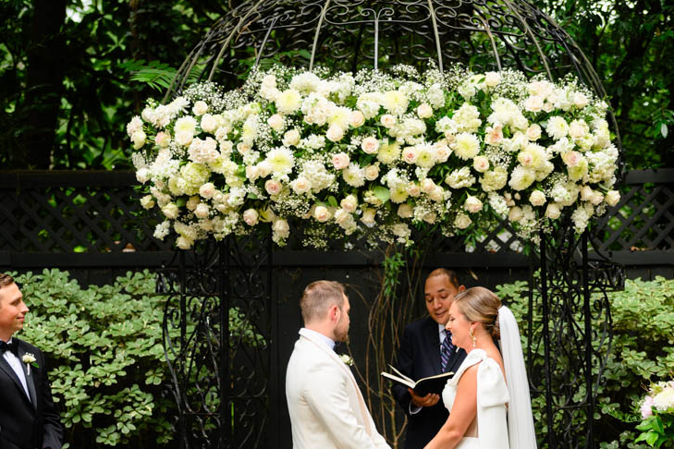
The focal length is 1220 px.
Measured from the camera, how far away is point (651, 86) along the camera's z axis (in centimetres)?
966

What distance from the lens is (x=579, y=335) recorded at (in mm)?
7340

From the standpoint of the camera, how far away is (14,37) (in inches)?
409

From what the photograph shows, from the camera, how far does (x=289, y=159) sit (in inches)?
213

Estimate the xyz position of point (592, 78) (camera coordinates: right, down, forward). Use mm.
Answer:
(1373, -788, 6546)

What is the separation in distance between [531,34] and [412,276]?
102 inches

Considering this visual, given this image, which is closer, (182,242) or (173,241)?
(182,242)

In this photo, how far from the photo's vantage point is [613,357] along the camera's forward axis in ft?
24.8

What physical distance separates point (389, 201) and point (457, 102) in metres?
0.55

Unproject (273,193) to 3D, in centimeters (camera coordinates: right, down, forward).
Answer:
(-28, -14, 543)

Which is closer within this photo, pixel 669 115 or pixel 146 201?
pixel 146 201

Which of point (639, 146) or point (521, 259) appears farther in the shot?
point (639, 146)

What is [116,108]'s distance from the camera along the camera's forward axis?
10.8 metres

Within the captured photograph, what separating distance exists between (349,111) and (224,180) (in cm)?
72

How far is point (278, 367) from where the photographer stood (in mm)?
8582

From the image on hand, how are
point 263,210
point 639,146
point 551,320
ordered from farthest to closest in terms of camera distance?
point 639,146 → point 551,320 → point 263,210

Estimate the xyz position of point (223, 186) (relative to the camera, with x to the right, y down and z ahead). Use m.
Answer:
(-0.53, -0.18, 5.77)

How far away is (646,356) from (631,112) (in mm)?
5241

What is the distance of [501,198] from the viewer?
5613mm

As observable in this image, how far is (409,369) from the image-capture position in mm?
6698

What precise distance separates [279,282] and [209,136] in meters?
2.96

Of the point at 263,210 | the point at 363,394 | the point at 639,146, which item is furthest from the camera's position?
the point at 639,146

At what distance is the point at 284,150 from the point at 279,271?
10.7 ft
